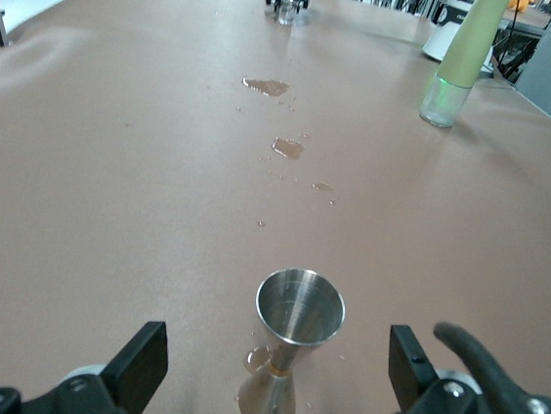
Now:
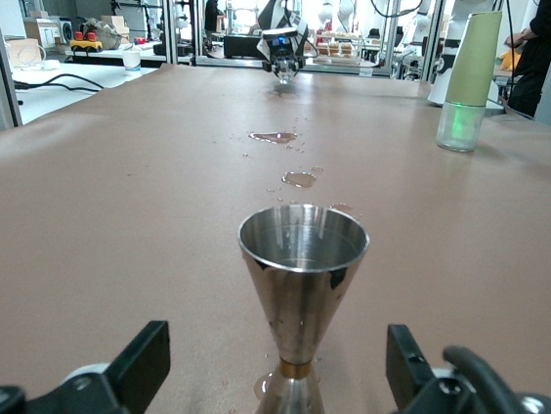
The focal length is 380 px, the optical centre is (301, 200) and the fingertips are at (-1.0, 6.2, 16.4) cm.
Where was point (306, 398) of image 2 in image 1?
[284, 387]
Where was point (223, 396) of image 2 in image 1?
[218, 367]
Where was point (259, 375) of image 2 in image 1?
[248, 350]
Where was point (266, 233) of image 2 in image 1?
[272, 288]
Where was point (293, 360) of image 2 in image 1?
[279, 368]
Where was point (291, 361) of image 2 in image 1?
[277, 368]
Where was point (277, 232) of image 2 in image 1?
[280, 286]
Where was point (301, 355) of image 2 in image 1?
[285, 367]
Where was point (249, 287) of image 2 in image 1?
[241, 269]
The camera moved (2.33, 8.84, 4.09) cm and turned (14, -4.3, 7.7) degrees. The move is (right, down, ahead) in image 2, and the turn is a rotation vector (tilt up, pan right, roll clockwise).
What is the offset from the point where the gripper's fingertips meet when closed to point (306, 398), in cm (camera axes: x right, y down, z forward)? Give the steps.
Match in image 1: (284, 387)
Lens distortion: small
With the camera's turn undone = (284, 387) rotated by (-14, 4.3, -7.7) degrees = (349, 520)
Shift in y = 520 - 398 = 122 px
Pixels from centre = 520 - 200 = 320 px
Depth = (focal length · move down - pixels from centre · move ahead) / shift = (380 · 8.84 - 320 · 4.09) / 122 = (3359.2 - 1308.8) / 122 = 2050.4 / 122 = 16.8 cm
Right of the camera = (x - centre x) · depth / focal length = (306 - 301) · 16.8 / 380 = 0.2 cm
Down from the camera = (y - centre y) · depth / focal length = (398 - 200) · 16.8 / 380 = 8.8 cm
From the fingertips = (right, down, depth) - fingertips = (0.2, 8.8, 16.8) - (-1.0, 6.2, 16.4) = (1.2, 2.6, 0.4) cm
Between the fingers? no
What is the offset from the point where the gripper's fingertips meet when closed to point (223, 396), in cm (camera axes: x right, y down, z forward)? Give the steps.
Match in image 1: (218, 367)
Lens distortion: small
With the camera's turn undone = (218, 367) rotated by (-14, 4.3, -7.7) degrees = (270, 500)
Shift in y = 500 - 396 = 104 px
Pixels from centre = 500 - 200 = 300 px
Depth = (focal length · move down - pixels from centre · move ahead) / shift = (380 · 8.84 - 300 · 4.09) / 104 = (3359.2 - 1227) / 104 = 2132.2 / 104 = 20.5 cm
Right of the camera ≈ -4.3 cm
Down from the camera ≈ 10.7 cm
From the fingertips = (right, down, depth) - fingertips = (-4.3, 10.7, 20.5) - (-1.0, 6.2, 16.4) = (-3.3, 4.5, 4.1) cm
Between the fingers? no
